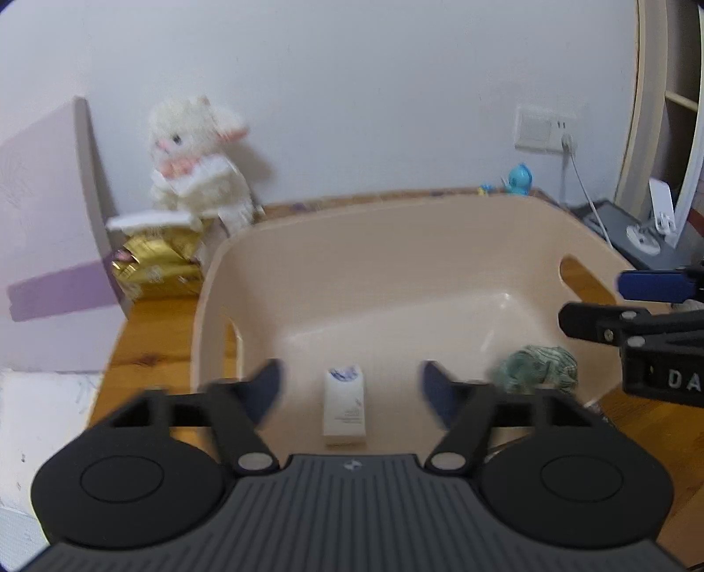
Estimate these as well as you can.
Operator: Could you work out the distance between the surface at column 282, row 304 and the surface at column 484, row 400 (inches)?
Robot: I'd say 8.7 inches.
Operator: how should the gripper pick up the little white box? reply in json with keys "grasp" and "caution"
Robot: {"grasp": "close the fingers on its two opposite narrow sides", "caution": "squeeze gently so it doesn't get crushed"}
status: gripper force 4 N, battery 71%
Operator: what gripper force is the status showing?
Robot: 4 N
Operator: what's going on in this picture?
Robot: a robot gripper is held over a wooden table in front of a big beige bin with a couple of small items in it, with a plush toy and some other things around it.
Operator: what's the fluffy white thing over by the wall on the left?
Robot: it's a plush toy that looks like a lamb.
